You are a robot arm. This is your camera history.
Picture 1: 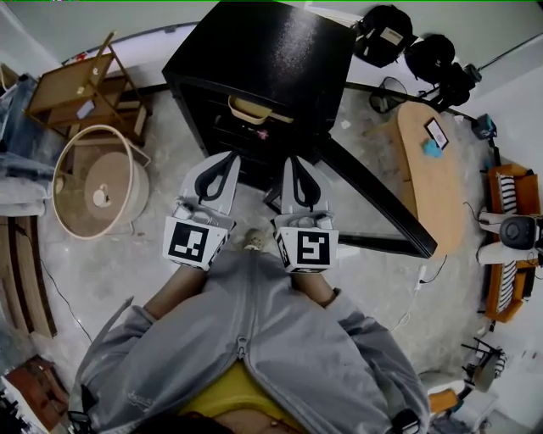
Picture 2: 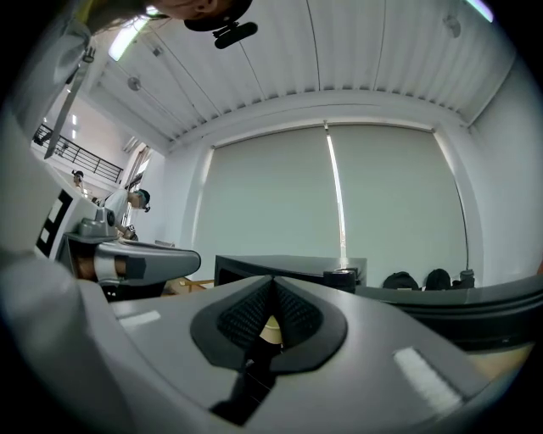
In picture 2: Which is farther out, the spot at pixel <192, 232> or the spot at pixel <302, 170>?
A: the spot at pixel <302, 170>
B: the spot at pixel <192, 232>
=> B
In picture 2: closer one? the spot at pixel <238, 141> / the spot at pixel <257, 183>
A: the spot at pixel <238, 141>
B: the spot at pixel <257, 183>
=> B
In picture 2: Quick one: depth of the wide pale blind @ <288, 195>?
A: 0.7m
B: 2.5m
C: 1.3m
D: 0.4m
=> C
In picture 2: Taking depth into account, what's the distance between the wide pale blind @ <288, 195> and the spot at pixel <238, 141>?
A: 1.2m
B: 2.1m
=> A
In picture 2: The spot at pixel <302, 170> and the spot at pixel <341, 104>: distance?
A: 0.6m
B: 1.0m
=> B
